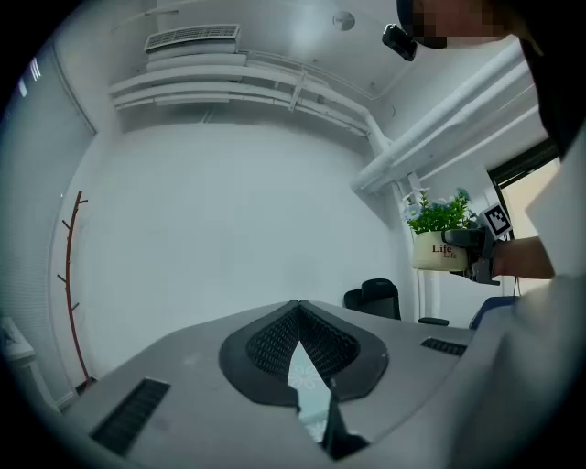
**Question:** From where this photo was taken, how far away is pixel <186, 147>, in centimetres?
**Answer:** 88.9 centimetres

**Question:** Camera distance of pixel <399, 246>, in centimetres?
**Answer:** 124.2 centimetres

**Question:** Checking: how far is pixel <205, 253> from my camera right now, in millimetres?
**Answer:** 787 millimetres

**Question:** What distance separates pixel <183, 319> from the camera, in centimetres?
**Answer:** 63.8 centimetres

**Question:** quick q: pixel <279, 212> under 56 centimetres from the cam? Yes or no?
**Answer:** no

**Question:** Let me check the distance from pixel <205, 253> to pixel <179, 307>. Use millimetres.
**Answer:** 387 millimetres

